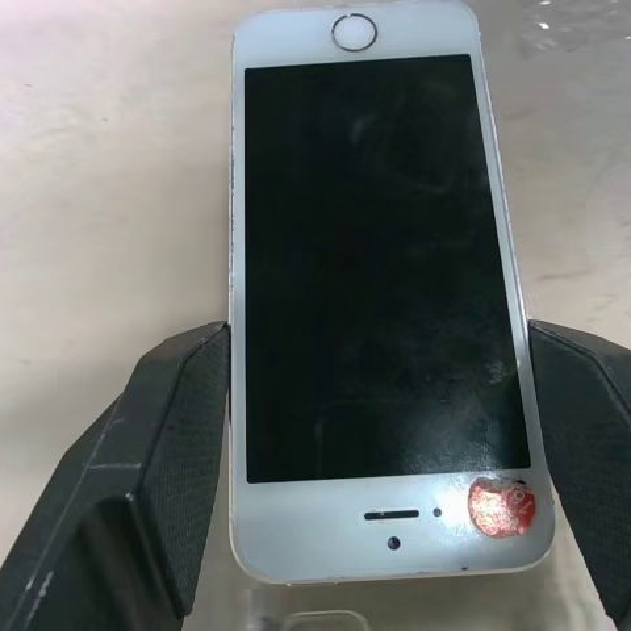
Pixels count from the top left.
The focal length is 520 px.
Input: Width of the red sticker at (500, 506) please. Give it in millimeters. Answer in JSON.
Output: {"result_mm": 12}
